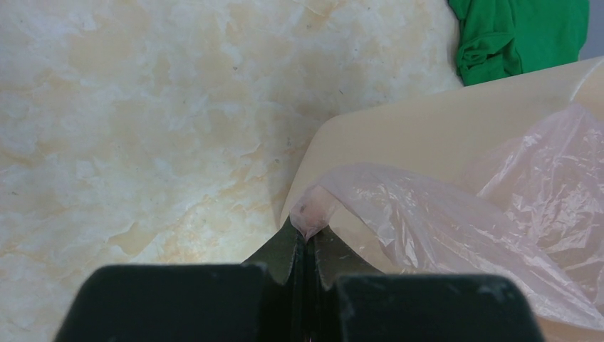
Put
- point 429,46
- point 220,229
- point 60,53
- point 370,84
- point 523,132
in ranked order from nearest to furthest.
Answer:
point 523,132 → point 60,53 → point 220,229 → point 370,84 → point 429,46

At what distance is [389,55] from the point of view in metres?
0.40

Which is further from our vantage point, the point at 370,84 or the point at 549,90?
the point at 370,84

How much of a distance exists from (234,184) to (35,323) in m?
0.22

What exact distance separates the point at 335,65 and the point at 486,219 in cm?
29.4

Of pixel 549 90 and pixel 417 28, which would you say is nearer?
pixel 549 90

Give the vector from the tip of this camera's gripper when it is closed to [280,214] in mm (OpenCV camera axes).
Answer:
(-31, 31, 213)

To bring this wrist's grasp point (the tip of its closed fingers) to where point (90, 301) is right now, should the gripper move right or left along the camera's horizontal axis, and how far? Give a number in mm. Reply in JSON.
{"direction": "left", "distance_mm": 24}

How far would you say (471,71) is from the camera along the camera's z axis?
43.6cm

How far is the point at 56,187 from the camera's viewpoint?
0.893ft

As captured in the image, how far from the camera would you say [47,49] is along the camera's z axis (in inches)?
10.21

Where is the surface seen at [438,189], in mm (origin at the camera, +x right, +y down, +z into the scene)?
(52, 7, 122)

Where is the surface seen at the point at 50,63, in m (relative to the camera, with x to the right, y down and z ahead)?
(-0.220, -0.092, 0.261)

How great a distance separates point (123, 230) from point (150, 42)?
0.599 feet

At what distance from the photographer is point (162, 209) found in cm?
30.9

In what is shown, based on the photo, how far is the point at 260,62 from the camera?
33.4 cm

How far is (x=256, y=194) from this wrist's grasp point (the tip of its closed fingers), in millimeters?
206

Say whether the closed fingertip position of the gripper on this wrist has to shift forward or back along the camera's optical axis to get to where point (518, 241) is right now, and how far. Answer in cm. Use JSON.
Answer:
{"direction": "back", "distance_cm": 3.5}

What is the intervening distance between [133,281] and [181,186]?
30.1cm

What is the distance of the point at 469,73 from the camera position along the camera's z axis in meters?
0.44

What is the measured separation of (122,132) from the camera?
288 millimetres

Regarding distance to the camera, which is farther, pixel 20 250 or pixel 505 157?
pixel 20 250

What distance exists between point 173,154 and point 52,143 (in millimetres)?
99

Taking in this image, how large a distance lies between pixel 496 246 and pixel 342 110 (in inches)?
11.31

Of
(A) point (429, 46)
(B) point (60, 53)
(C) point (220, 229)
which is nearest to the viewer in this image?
(B) point (60, 53)

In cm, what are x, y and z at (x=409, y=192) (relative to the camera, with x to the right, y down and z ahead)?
(4.1, 0.9, 12.2)

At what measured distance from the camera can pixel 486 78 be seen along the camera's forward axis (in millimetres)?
451
